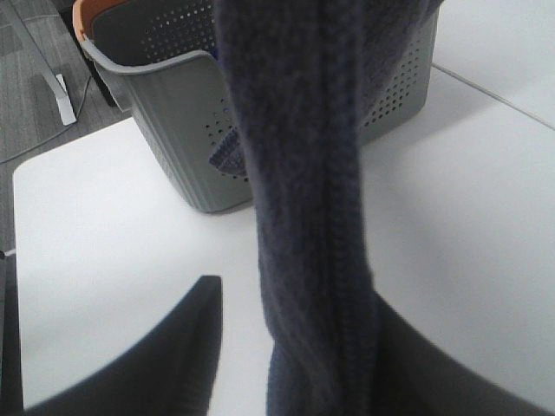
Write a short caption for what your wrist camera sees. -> A dark cloth hangs down to the gripper in front of a grey perforated basket on a white table.
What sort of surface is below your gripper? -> A white tabletop.
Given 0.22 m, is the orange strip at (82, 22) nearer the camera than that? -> No.
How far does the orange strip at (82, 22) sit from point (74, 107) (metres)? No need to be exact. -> 1.81 m.
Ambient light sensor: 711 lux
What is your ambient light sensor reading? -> 711 lux.
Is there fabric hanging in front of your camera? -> Yes, a dark piece of fabric hangs down the middle of the view.
